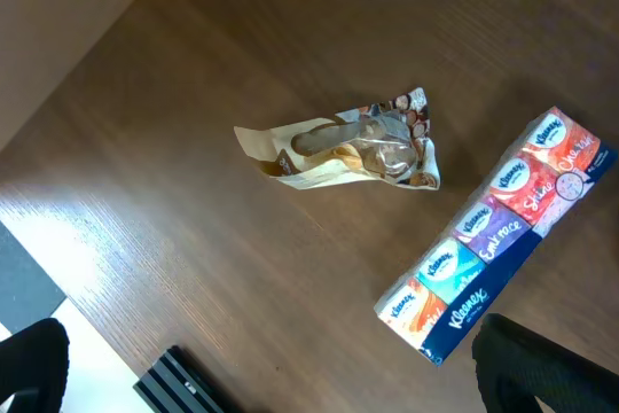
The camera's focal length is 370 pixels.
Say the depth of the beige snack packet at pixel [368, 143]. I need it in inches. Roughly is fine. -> It's about 15 in away.
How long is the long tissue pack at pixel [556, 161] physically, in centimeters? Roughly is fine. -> It comes to about 26 cm.
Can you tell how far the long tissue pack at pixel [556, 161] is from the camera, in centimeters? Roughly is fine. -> Around 35 cm.
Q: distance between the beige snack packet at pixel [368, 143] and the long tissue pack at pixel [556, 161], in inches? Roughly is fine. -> About 7 in, straight-line.
